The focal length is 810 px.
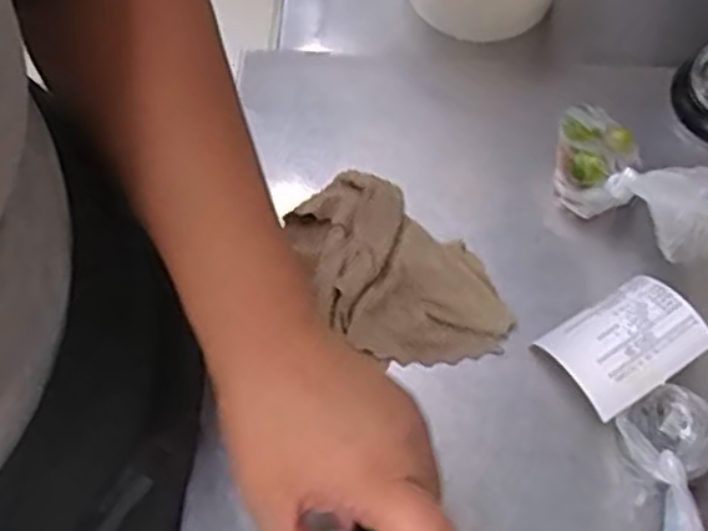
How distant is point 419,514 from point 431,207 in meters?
0.26

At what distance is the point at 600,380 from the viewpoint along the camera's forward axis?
1.427ft

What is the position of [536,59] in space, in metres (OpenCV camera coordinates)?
(0.131, -0.148, 0.572)

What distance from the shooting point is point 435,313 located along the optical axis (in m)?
0.48

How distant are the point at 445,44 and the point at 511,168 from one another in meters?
0.11

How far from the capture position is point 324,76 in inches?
22.11

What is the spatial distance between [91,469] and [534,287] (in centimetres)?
28.1

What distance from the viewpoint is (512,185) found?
534mm

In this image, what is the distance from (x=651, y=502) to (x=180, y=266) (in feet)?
0.95

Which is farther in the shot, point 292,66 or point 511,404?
point 292,66

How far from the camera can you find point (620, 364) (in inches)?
17.20

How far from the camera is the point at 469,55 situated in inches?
22.84

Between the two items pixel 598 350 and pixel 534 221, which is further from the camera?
pixel 534 221

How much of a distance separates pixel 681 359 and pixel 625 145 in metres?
0.13

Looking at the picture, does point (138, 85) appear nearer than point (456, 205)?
Yes

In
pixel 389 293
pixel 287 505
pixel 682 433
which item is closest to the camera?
pixel 287 505

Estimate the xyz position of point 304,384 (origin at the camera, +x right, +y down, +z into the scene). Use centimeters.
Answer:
(-1.9, 4.6, 31.3)

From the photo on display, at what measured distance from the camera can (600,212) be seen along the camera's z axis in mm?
500

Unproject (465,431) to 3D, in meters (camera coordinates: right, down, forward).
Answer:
(0.065, 0.096, 0.466)

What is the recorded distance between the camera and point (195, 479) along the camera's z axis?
467mm

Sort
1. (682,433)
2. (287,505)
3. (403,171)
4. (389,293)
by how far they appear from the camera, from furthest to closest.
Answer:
(403,171)
(389,293)
(682,433)
(287,505)

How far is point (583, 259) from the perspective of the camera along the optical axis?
0.51 m

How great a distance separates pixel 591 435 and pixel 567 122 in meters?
0.18
